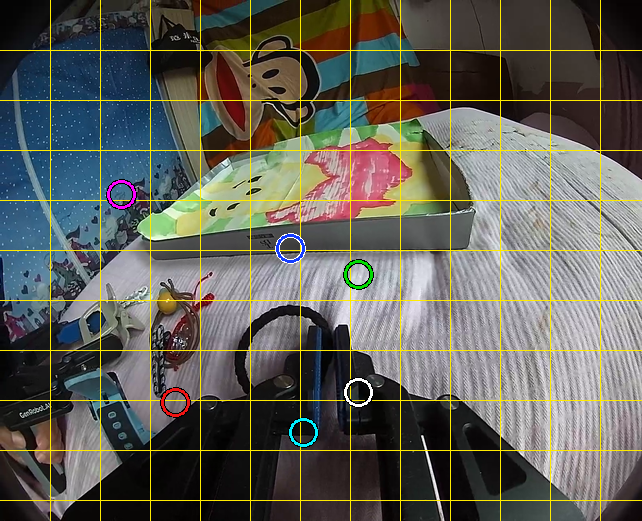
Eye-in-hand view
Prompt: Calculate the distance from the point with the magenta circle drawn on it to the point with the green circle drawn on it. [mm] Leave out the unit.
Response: 1022

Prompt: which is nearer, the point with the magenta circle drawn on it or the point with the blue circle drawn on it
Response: point with the blue circle drawn on it

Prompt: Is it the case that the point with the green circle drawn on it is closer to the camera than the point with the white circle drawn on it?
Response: no

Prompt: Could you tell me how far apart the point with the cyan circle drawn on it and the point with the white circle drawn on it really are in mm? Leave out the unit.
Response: 22

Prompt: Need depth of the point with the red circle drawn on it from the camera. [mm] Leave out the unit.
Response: 123

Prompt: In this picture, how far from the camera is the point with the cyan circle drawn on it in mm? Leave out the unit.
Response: 61

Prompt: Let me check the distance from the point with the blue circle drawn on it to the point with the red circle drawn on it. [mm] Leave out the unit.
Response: 146

